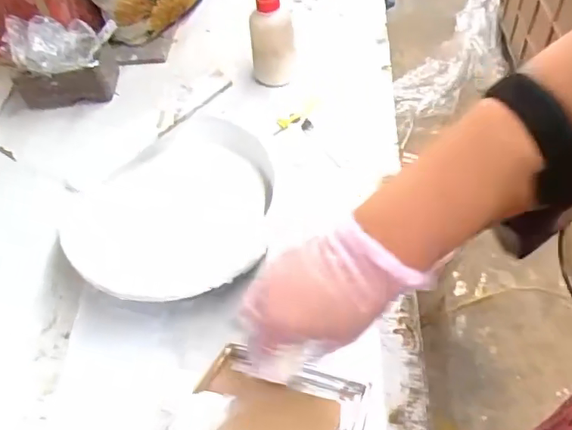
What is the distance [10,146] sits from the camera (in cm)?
70.9

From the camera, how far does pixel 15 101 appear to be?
76.6 centimetres

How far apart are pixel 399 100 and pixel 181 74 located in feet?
3.172

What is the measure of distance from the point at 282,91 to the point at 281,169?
139 millimetres

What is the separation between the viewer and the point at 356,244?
0.330m

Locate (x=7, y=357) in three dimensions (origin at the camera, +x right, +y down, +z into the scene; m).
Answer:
(-0.277, 0.142, 0.541)

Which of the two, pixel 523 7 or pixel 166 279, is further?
pixel 523 7

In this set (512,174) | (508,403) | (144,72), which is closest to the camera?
(512,174)

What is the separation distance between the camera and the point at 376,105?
2.252 ft

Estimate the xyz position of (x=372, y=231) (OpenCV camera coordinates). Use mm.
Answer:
(52, 10, 328)

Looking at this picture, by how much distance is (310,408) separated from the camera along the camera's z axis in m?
0.364

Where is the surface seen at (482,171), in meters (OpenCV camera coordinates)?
(0.112, -0.025, 0.309)

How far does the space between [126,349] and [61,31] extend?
449 millimetres

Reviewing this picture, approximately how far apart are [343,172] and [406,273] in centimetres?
32.3

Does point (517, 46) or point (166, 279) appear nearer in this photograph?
point (166, 279)

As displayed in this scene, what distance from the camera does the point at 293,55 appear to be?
69.6 centimetres

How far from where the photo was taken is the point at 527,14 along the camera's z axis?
1.460 m

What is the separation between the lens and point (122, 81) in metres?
0.788

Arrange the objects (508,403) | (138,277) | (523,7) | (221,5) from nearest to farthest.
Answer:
(138,277) → (221,5) → (508,403) → (523,7)

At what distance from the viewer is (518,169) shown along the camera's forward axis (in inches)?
12.00

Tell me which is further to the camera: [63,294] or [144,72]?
[144,72]

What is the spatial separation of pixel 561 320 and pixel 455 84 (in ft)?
2.457

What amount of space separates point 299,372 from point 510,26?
1.480m
